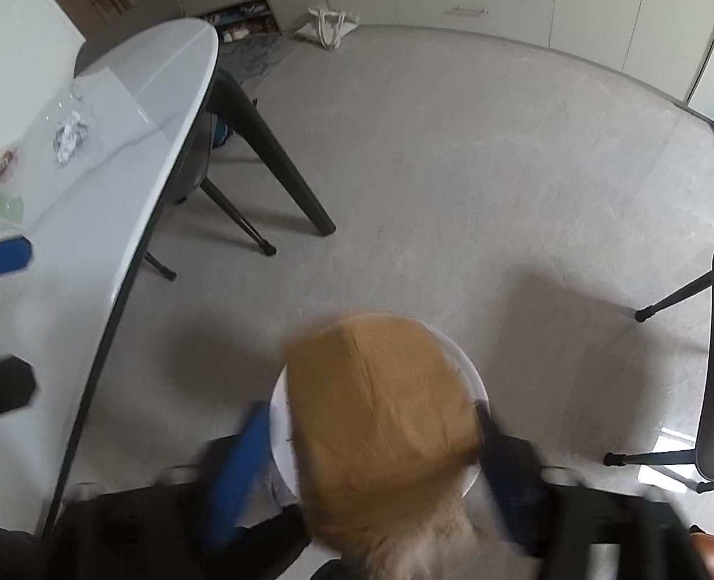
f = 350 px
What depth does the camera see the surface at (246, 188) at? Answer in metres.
about 1.277 metres
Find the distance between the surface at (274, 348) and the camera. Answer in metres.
about 0.998 metres
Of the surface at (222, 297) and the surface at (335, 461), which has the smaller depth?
the surface at (335, 461)
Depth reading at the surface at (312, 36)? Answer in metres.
about 1.607 metres
